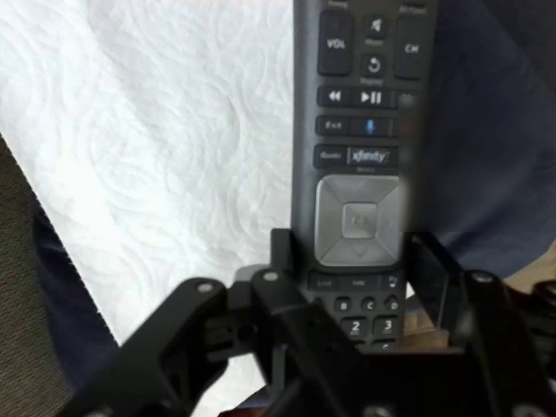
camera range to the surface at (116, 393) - 0.080 meters
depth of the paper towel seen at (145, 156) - 0.200 meters
